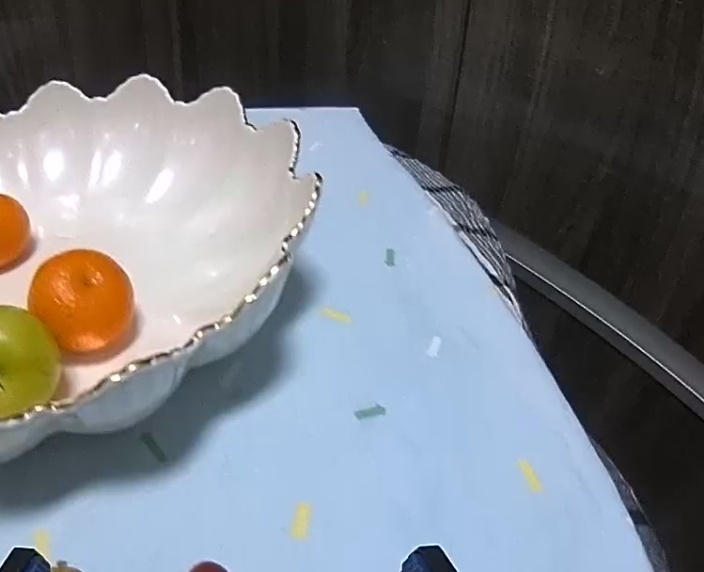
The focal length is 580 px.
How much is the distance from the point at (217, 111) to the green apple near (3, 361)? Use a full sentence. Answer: From the point at (217, 111) to the green apple near (3, 361) it is 200 mm.
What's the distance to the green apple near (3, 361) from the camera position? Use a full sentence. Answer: The z-distance from the camera to the green apple near (3, 361) is 181 mm.
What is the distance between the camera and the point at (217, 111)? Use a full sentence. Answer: The camera is separated from the point at (217, 111) by 325 mm.
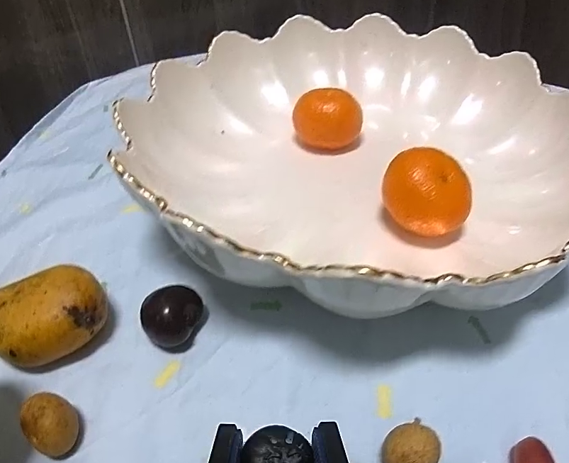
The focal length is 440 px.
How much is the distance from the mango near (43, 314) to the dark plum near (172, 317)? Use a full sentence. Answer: From the mango near (43, 314) to the dark plum near (172, 317) it is 60 mm.
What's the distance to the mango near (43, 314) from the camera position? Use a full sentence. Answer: The z-distance from the camera to the mango near (43, 314) is 170 mm.
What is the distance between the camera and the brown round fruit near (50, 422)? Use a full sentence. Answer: The camera is separated from the brown round fruit near (50, 422) by 143 mm.
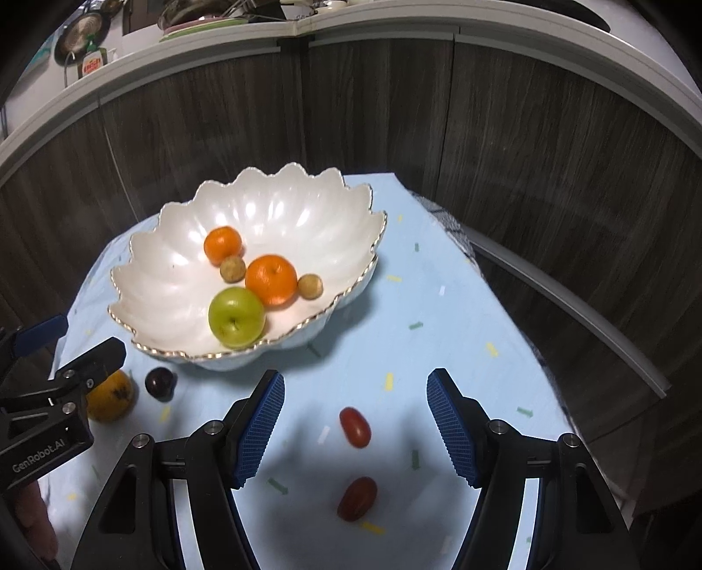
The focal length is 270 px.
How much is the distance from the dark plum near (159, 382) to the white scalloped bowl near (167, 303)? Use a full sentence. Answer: From the dark plum near (159, 382) to the white scalloped bowl near (167, 303) it is 97 mm.
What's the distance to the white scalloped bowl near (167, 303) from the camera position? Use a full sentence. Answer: The z-distance from the camera to the white scalloped bowl near (167, 303) is 235 mm.
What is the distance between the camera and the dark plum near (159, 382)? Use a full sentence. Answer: The camera is separated from the dark plum near (159, 382) by 173 mm.
